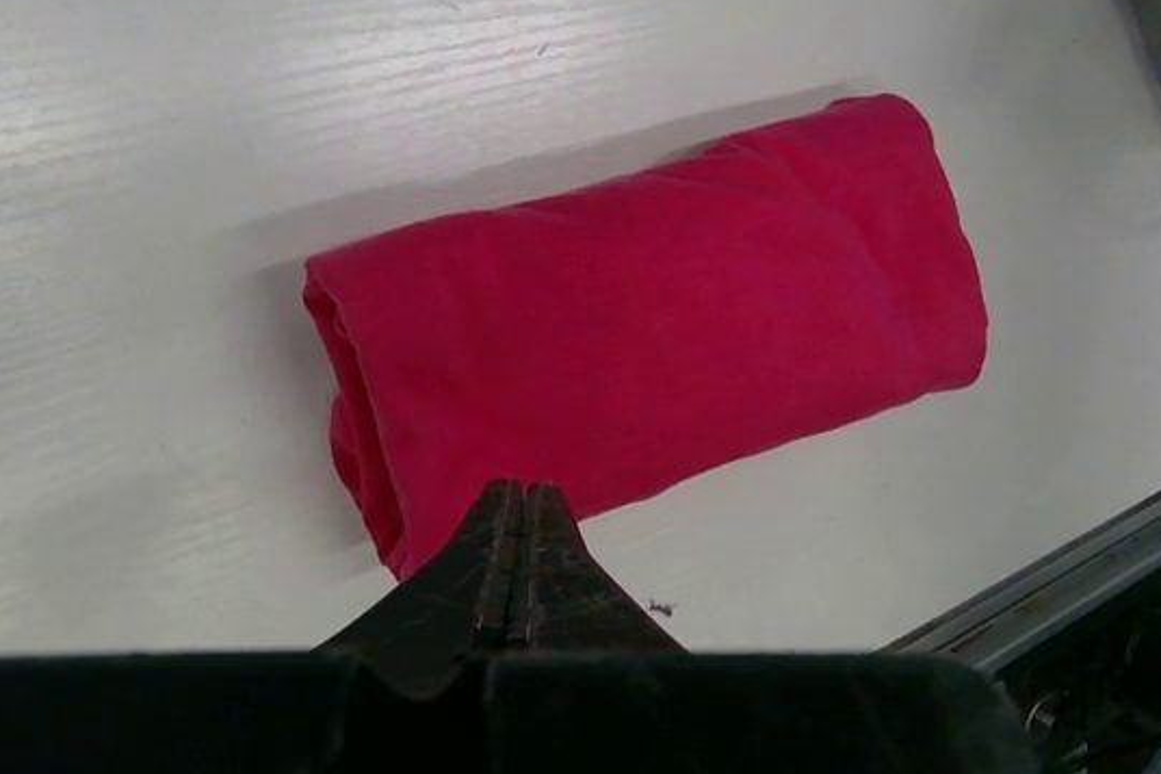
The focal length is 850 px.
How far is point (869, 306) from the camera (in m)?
0.28
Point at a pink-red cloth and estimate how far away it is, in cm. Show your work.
Position in the image: (611, 339)
Edges: (597, 187), (691, 474)
Size in pixels = sqrt((691 - 597)^2 + (474 - 187)^2) = 302 px
Actual size ≈ 8.9 cm
Distance from the camera = focal length * actual size / size in pixels = 850 * 8.9 / 302 = 25.0 cm
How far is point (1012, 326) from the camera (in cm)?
37.4
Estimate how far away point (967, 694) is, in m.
0.03
